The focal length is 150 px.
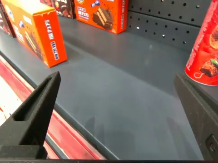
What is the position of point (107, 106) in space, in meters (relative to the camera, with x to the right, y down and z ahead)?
(-0.002, 0.035, 0.205)

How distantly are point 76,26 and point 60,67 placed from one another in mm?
213

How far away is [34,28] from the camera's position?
0.236m

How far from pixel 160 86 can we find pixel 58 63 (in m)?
0.184

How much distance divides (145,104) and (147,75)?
0.065 m

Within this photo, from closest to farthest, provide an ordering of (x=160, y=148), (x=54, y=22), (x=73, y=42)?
(x=160, y=148)
(x=54, y=22)
(x=73, y=42)

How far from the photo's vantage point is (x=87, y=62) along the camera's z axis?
28.2 centimetres

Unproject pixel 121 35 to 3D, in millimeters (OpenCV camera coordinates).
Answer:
(30, -117, 375)

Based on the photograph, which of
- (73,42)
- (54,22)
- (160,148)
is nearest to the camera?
(160,148)

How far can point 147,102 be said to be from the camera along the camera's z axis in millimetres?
211

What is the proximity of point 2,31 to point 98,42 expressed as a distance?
27.5cm

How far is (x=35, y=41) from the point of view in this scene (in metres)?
0.260

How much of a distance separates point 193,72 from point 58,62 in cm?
23.9

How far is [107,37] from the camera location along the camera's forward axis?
368 millimetres

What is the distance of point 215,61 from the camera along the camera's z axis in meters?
0.215

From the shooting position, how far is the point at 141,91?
22.7cm

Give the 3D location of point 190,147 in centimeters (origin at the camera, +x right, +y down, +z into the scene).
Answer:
(9.0, 7.3, 16.3)

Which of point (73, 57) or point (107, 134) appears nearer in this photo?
point (107, 134)

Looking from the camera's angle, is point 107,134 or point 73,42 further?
point 73,42

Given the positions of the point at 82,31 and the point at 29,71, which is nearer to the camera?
the point at 29,71

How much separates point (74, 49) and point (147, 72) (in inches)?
6.34

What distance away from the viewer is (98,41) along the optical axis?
1.159 feet

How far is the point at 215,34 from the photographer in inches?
7.82
